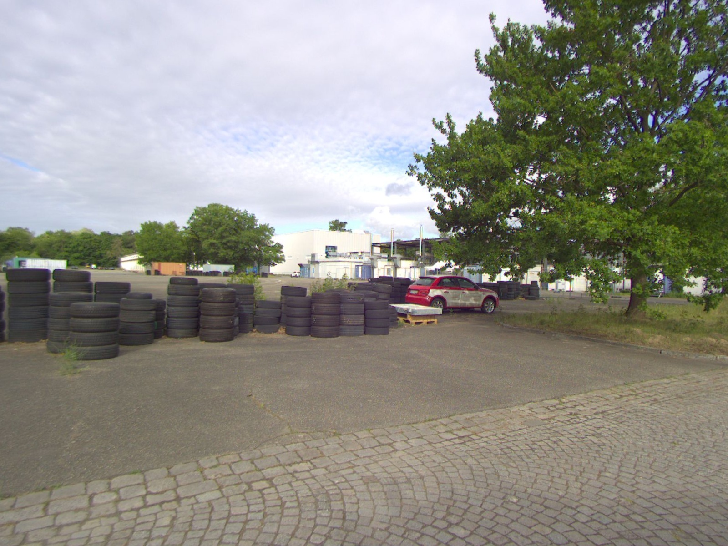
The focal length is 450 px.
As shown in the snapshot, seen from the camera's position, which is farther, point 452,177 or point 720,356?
point 452,177

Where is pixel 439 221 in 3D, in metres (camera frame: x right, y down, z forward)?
(2.42, -1.57, 14.35)

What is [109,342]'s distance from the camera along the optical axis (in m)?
6.85

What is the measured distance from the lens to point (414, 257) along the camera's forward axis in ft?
262

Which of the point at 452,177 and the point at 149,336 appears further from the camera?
the point at 452,177

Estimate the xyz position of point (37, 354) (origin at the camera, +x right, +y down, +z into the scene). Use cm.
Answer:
(-495, 119, 675)

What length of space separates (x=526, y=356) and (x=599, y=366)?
1155mm

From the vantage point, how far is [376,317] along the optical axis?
35.7 ft

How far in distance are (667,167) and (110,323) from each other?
10.6 m

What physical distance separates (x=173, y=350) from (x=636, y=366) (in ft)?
25.3

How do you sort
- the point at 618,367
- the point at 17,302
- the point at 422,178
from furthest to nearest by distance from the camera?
the point at 422,178
the point at 17,302
the point at 618,367

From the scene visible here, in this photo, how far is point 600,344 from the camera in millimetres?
9866

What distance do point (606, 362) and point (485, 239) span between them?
7459 mm

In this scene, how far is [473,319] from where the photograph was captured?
46.3ft

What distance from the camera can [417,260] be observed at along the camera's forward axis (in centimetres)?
7597

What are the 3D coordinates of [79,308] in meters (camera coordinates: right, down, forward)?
(-4.24, 0.51, 6.66)

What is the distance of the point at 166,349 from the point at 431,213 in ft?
31.7

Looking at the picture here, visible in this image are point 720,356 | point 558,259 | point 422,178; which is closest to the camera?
point 720,356

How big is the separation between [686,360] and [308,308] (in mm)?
7637

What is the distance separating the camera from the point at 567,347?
9096 mm

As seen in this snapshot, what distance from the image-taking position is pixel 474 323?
1304 centimetres

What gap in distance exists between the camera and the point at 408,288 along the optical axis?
57.4 feet
